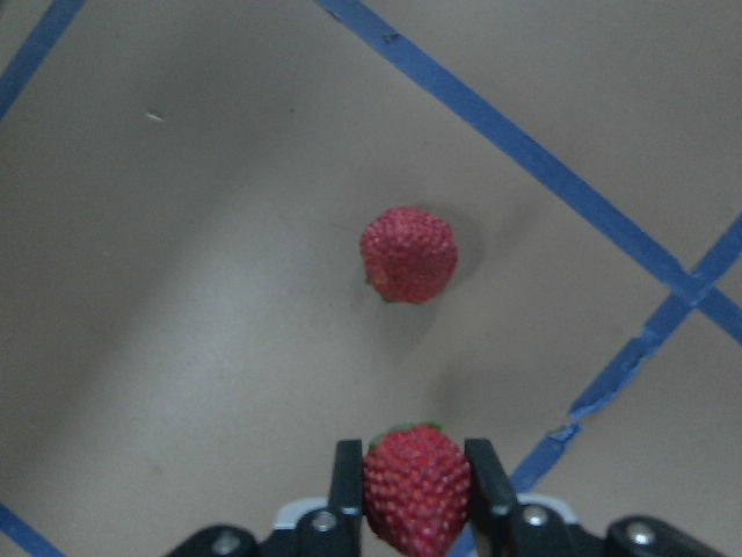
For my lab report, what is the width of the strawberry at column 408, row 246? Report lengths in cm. 3.0
